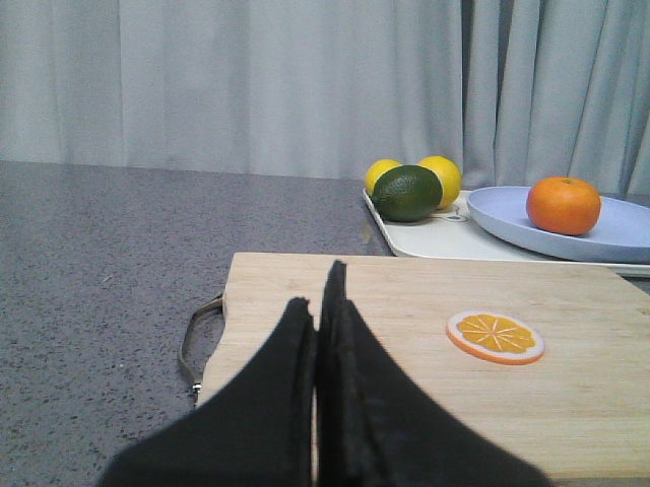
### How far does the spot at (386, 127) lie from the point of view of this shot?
Approx. 77.5 centimeters.

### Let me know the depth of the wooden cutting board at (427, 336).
Approx. 30.6 centimeters.

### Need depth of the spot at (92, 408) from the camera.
Approx. 24.7 centimeters.

